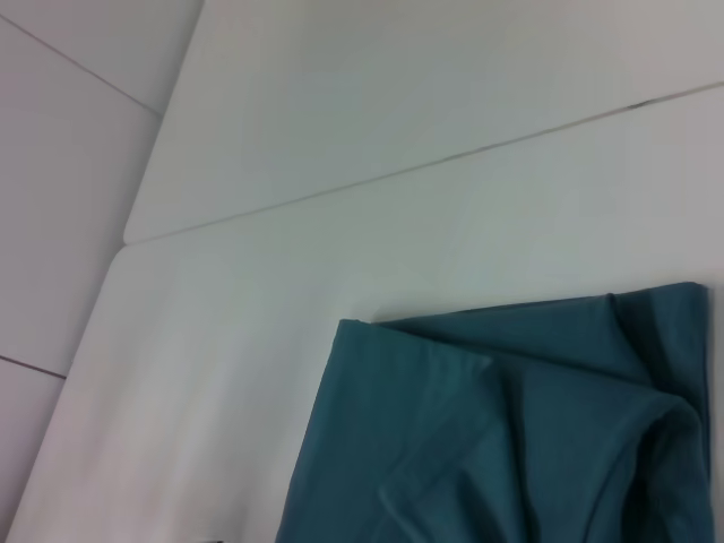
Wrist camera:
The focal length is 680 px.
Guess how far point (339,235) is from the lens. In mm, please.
583

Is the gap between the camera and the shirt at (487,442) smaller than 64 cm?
yes

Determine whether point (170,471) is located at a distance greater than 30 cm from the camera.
yes

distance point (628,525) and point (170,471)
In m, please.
0.432

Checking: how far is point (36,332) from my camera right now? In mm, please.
920

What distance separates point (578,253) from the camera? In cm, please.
40.6

